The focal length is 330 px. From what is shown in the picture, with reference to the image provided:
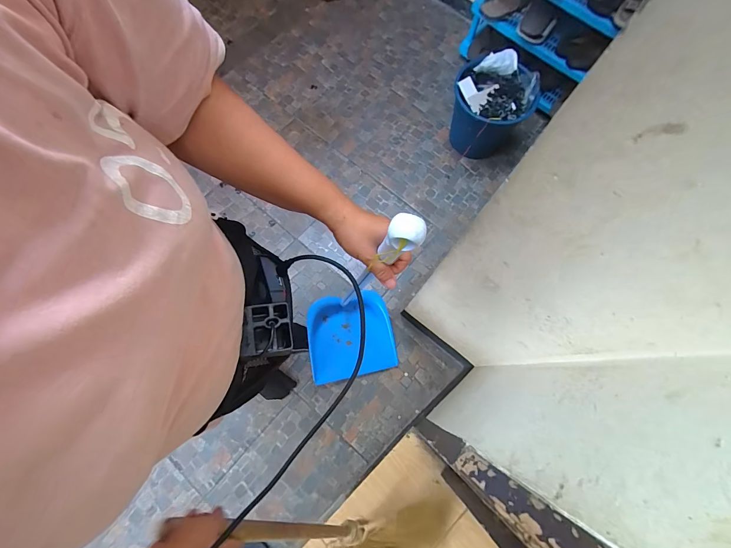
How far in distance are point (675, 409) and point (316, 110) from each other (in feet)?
4.66

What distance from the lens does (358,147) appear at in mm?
1363

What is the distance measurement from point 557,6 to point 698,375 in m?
1.38

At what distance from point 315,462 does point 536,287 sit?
89.2cm

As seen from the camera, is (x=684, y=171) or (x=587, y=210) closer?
(x=684, y=171)

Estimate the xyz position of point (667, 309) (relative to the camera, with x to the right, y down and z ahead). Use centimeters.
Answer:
(31.6, 3.7, 34.7)

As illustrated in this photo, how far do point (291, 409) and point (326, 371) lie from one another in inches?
6.92

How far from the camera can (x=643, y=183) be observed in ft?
0.89

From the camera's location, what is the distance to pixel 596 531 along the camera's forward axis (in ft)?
0.99

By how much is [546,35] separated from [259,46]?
1.20m

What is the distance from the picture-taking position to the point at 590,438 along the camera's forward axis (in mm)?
391

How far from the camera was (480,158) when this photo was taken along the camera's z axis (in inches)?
53.25

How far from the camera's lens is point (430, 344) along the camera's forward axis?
114.7 centimetres

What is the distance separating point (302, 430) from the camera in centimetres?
106.6

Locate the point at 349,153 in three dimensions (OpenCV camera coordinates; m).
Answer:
(-0.065, -0.499, 1.373)

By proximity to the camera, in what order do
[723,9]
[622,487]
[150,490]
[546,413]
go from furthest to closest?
[150,490] > [546,413] > [622,487] > [723,9]

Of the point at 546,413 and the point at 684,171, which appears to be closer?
the point at 684,171

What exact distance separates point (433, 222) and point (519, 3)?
0.89 metres

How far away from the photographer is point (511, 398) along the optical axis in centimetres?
65.7

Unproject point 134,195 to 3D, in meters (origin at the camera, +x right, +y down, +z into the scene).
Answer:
(-0.137, -0.046, 0.196)

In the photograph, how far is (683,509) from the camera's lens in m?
0.26

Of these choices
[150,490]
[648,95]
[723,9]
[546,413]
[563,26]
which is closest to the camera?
[723,9]

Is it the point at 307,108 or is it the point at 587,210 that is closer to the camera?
the point at 587,210
